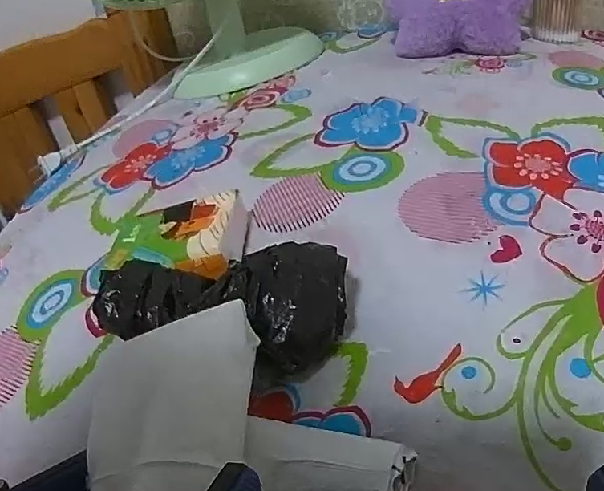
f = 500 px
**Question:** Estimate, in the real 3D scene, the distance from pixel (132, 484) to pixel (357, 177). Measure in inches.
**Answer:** 8.1 in

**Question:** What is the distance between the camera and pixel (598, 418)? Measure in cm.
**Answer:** 13.6 cm

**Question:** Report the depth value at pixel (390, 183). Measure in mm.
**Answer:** 274 mm

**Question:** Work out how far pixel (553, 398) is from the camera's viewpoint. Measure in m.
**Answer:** 0.147 m

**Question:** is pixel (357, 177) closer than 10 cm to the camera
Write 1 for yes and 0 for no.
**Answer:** 0

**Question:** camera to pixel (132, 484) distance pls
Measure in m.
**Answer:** 0.132 m

